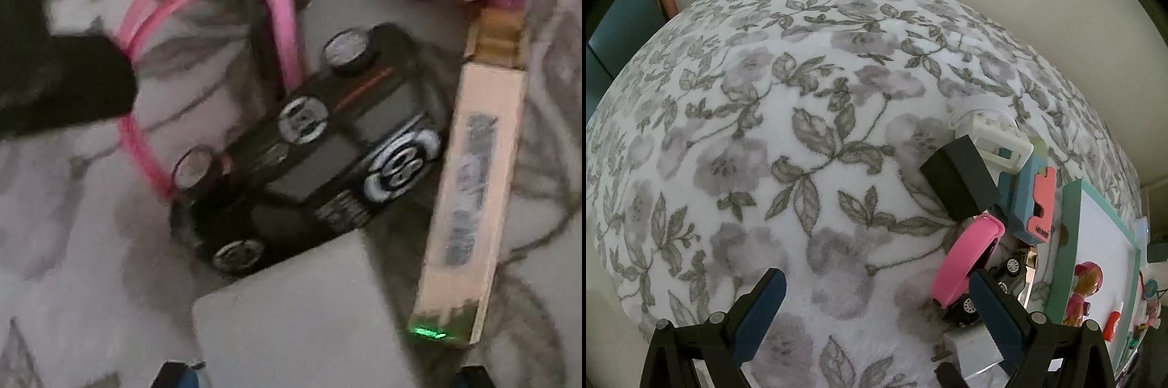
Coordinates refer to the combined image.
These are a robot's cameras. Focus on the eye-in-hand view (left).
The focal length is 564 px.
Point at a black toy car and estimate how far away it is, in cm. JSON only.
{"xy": [309, 159], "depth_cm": 11.5}
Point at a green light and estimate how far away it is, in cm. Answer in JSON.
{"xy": [469, 214], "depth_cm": 11.5}
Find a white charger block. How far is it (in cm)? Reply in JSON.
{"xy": [309, 361], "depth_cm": 11.0}
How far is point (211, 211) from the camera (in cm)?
12.1
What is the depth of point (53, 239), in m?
0.17
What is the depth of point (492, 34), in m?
0.12
